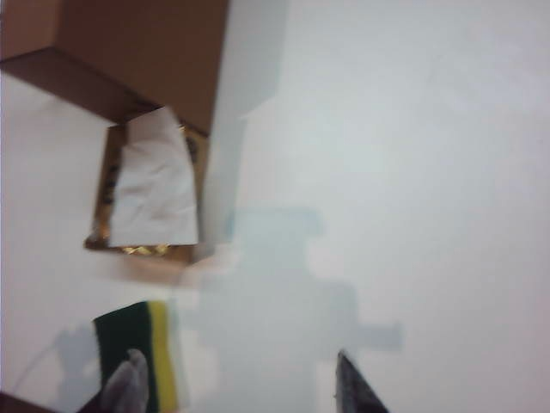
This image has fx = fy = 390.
From where the picture was taken, the sponge at (x=125, y=330) is about 386 mm away.
From the lens, pixel (x=158, y=339) is about 379 mm away.
From where the picture was taken, pixel (x=161, y=389) is about 359 mm away.
